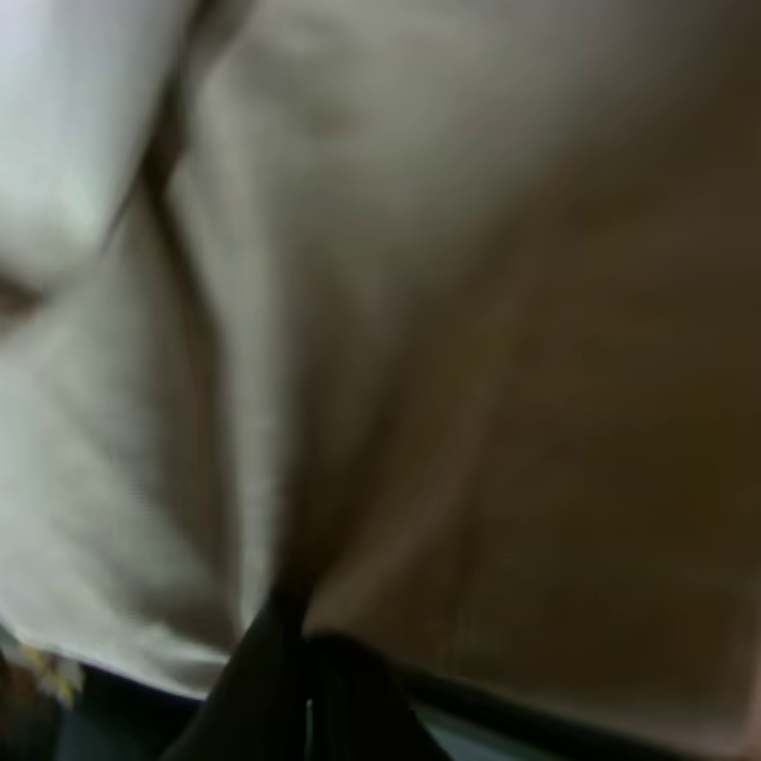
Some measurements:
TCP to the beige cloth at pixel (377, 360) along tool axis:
55mm.
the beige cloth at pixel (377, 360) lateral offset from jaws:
14mm right.
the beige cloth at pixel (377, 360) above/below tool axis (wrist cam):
17mm up.
